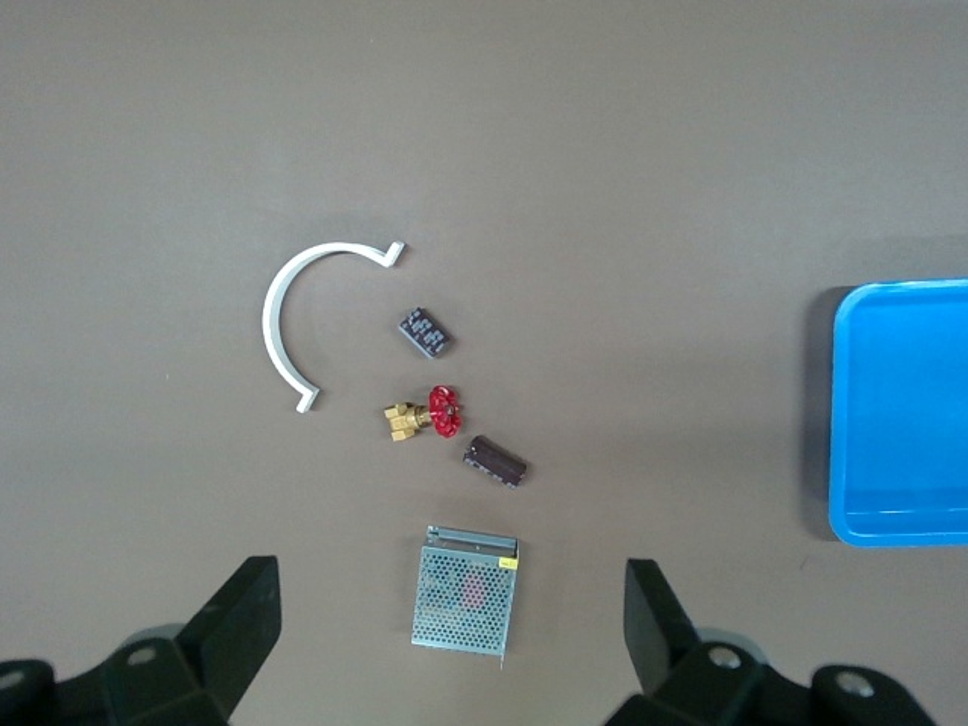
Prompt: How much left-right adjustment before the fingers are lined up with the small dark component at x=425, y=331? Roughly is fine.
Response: Left 2 in.

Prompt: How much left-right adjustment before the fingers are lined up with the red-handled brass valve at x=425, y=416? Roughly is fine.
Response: Left 2 in.

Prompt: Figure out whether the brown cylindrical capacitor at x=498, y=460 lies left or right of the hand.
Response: Right.

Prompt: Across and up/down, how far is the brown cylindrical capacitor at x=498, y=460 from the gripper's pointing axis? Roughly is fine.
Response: Right 1 in and down 3 in.

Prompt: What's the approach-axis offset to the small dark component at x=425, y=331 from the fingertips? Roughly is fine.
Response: 17 in.

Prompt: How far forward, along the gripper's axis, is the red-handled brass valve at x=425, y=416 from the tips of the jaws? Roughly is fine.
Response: 17 in.

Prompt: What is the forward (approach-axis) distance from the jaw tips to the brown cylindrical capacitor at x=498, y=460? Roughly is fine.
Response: 17 in.

